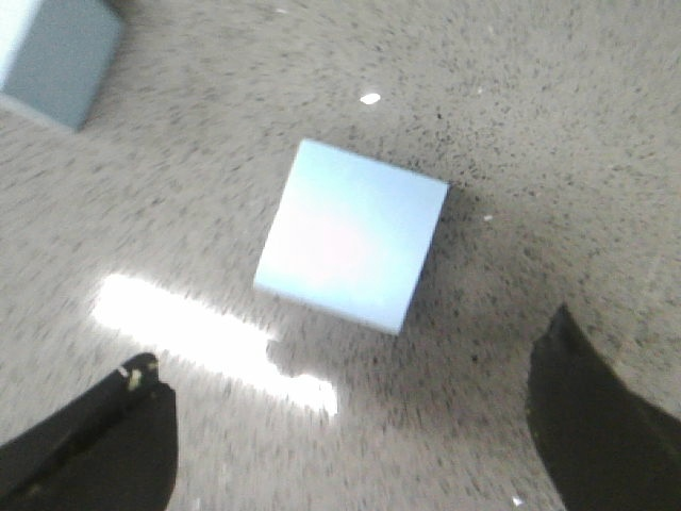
more remote of the point at 535,360 and the point at 404,364: point at 404,364
camera range to the point at 126,346 (centimeters): 25.3
depth at the point at 495,409 (centimeters): 24.6
range to the point at 147,171 (centimeters): 25.8
Euclidean the point at 126,346–the point at 404,364 (centimeters): 13.4
lens-to-point at 99,124 distance (centimeters): 26.0
the point at 565,104 depth estimate (centimeters): 25.5
estimated 3D distance, the point at 565,104 to the point at 495,409 (centimeters): 14.9
